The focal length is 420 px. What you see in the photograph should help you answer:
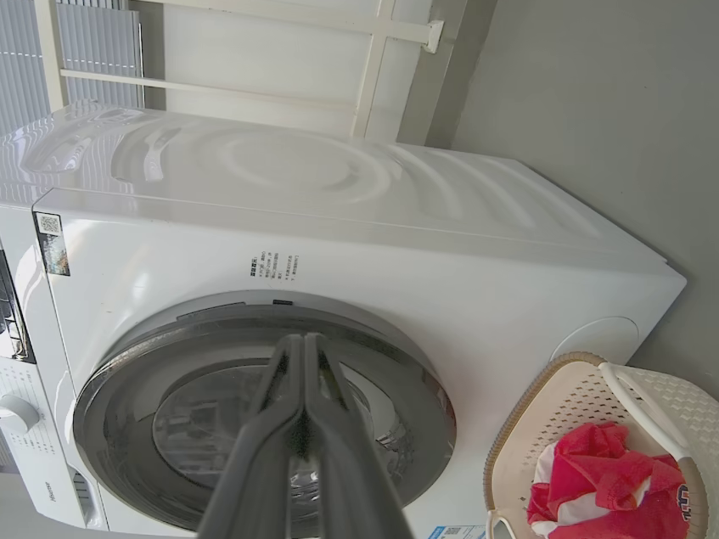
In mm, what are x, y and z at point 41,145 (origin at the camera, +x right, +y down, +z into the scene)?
(-431, -172, 519)

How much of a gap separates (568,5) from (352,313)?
77.3 cm

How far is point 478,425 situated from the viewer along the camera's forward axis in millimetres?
562

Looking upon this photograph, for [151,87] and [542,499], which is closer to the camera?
[542,499]

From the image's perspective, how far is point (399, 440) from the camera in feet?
1.694

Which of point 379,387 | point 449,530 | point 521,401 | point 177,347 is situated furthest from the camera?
point 449,530

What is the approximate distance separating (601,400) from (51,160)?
28.99 inches

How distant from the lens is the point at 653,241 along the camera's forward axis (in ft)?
2.033

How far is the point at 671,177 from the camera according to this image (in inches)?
24.00

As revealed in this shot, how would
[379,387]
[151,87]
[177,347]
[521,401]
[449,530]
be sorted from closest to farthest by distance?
[177,347], [379,387], [521,401], [449,530], [151,87]

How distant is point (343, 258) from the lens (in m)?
0.432

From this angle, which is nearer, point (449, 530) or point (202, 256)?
point (202, 256)

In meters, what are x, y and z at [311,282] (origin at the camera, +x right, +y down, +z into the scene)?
(-0.051, 0.013, 0.433)

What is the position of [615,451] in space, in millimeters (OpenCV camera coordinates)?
(311, 223, 537)

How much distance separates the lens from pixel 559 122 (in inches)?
33.28

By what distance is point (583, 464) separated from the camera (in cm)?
51.2

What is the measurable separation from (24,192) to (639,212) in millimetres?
777

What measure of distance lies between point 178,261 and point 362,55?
1.111 metres

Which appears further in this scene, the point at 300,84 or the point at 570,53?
the point at 300,84

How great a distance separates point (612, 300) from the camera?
1.668 ft

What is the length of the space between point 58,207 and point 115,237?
66 mm

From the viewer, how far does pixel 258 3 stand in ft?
3.756

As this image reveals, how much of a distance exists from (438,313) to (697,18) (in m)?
0.510
